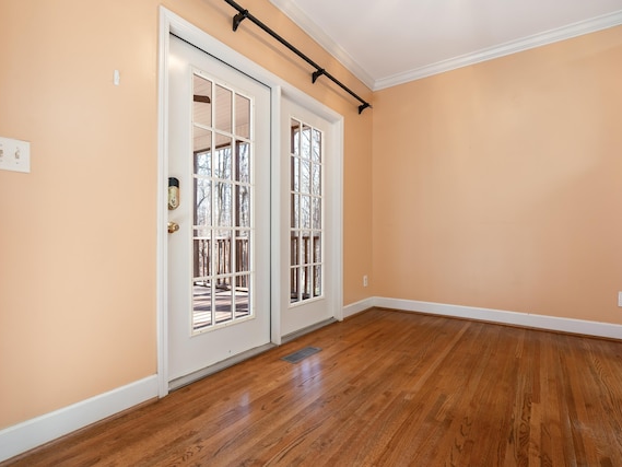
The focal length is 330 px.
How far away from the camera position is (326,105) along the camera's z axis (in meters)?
3.23

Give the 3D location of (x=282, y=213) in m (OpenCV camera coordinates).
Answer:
(-0.23, -0.16, 2.74)

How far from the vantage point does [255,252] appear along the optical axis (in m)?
2.53

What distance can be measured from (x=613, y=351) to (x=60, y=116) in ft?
12.4

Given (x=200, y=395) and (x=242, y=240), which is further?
(x=242, y=240)

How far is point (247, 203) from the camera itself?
250 cm

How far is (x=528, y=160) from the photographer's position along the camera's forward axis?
121 inches

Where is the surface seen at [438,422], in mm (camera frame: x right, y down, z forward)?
(607, 895, 1548)

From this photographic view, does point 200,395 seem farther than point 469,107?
No

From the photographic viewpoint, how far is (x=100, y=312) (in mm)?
1602

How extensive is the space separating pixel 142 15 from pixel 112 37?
233 millimetres

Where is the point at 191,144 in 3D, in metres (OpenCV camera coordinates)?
(-0.74, -0.55, 2.08)

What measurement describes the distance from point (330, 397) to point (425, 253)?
7.52 feet

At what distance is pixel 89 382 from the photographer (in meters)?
1.57

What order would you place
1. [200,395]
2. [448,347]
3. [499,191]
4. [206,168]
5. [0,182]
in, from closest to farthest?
[0,182] < [200,395] < [206,168] < [448,347] < [499,191]

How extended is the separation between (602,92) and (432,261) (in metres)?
2.10

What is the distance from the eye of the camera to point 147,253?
5.82 ft

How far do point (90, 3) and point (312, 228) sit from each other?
7.15 ft

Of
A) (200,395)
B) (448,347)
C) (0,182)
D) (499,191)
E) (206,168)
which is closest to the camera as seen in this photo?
(0,182)

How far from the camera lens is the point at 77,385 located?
1527mm

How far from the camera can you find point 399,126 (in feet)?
12.6

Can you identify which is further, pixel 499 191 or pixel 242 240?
pixel 499 191

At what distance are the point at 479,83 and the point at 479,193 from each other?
1121mm
